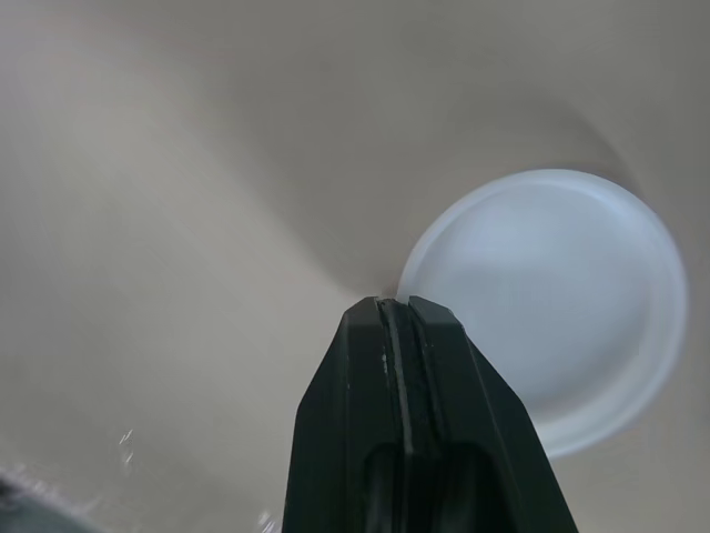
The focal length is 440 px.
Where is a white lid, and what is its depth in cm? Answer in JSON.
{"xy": [558, 271], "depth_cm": 9.6}
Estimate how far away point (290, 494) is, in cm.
5.8
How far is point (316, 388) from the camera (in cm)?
6.6
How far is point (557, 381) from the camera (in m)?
0.101
